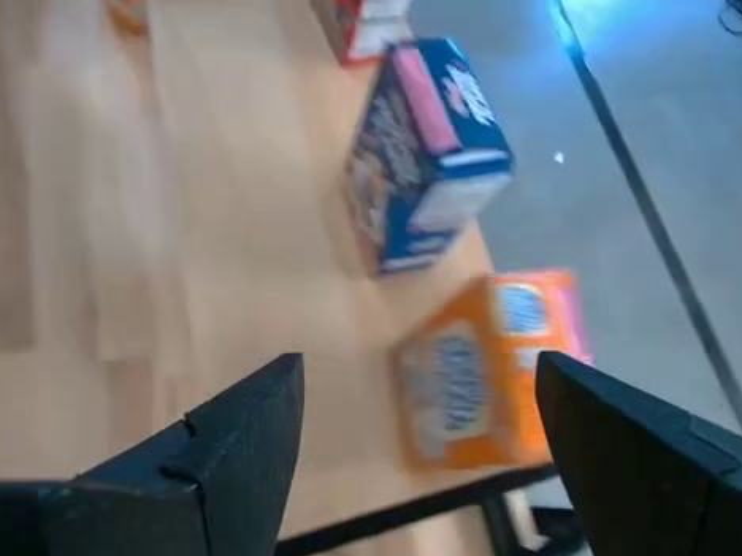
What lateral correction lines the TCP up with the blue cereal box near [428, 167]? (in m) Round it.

right by 0.01

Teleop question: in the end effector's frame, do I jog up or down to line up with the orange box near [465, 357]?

down

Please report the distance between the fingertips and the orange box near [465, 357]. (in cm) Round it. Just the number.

12

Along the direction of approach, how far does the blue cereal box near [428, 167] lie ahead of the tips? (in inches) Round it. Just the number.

5

